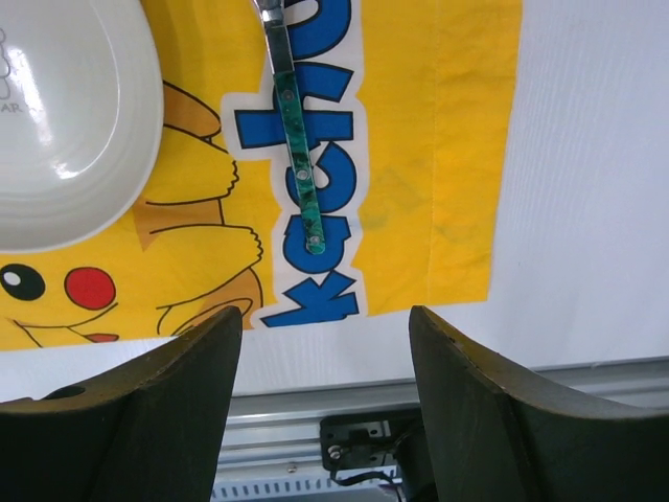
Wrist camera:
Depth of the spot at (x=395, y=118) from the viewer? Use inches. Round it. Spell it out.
nine inches
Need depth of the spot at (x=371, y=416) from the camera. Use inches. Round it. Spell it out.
fifteen inches
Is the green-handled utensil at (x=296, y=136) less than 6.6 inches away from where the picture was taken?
nope
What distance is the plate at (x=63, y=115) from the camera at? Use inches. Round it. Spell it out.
nine inches
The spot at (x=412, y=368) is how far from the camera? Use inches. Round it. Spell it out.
fourteen inches
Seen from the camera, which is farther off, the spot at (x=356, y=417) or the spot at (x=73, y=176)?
the spot at (x=356, y=417)
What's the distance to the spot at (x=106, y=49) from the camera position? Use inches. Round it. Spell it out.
eight inches
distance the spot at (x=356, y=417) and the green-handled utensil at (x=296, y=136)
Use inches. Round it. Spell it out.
ten inches
